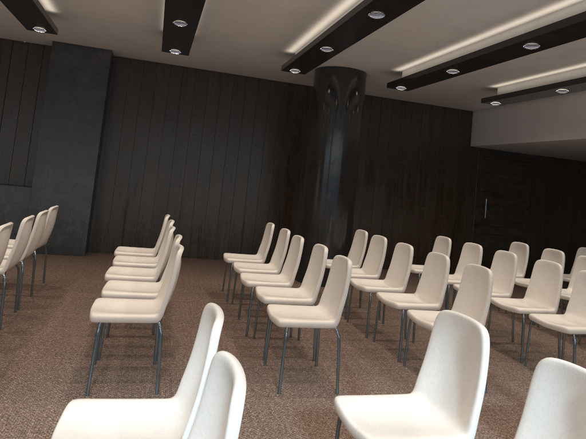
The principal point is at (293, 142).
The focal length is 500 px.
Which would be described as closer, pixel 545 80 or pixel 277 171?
pixel 545 80

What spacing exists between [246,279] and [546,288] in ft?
9.71

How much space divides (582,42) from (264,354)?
173 inches

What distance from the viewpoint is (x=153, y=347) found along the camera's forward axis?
13.1 ft

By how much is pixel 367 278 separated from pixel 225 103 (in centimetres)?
420

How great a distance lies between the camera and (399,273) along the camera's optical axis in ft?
17.2

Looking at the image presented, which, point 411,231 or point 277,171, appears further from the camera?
point 411,231

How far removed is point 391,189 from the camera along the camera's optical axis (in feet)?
30.5

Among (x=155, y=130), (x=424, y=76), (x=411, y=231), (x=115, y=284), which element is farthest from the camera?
(x=411, y=231)

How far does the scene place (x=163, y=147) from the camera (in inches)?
325

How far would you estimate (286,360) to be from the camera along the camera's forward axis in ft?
13.1

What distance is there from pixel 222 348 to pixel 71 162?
457cm

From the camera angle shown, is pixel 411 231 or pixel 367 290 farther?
pixel 411 231

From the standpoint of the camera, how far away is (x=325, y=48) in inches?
217

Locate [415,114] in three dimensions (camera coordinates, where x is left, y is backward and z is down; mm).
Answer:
(-2328, -9510, -523)

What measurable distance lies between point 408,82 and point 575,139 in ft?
9.15

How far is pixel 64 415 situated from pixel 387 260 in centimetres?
786

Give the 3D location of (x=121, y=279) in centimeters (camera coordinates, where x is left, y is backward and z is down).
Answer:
(146, -427, 117)

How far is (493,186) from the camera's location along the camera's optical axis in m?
9.92

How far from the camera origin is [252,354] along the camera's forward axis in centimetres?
407

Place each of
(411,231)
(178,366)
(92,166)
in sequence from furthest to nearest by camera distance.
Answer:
(411,231)
(92,166)
(178,366)

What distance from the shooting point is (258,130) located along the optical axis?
8680 mm

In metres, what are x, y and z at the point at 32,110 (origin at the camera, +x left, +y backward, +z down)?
(4.02, -7.74, -0.50)
